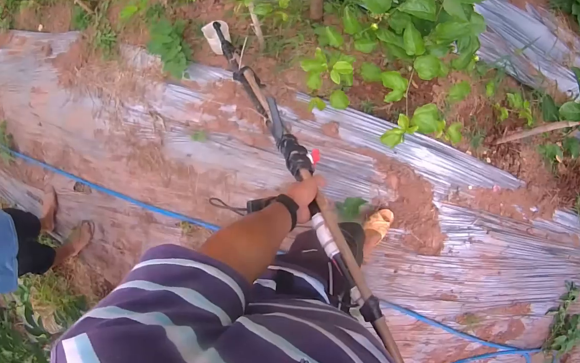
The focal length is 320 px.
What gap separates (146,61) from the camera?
1.305 m

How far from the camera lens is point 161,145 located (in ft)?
4.430

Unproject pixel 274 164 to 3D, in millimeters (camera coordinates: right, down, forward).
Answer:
(-64, -71, 1300)

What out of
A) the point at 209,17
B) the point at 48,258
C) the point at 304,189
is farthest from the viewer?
the point at 209,17

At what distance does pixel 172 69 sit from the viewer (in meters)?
1.176

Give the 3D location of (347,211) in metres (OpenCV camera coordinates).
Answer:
(0.217, 0.112, 1.182)

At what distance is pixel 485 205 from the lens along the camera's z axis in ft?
3.923

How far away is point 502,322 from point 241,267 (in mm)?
1383

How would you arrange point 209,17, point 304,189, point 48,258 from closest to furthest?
point 304,189 < point 48,258 < point 209,17

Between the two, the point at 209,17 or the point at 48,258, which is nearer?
the point at 48,258

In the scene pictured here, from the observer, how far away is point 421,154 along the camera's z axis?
1179 millimetres

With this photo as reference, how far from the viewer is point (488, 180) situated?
1170 mm

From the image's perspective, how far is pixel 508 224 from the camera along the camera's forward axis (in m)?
1.167

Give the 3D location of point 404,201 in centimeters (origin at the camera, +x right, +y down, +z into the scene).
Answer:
(46.1, 8.1, 121.9)

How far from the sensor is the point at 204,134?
131.5 centimetres

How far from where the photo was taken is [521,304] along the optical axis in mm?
1125

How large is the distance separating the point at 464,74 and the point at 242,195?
111.7 cm

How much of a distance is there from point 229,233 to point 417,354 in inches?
49.06

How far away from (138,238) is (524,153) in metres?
1.818

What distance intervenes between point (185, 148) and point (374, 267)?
958 millimetres

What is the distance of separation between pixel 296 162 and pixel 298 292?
311 millimetres
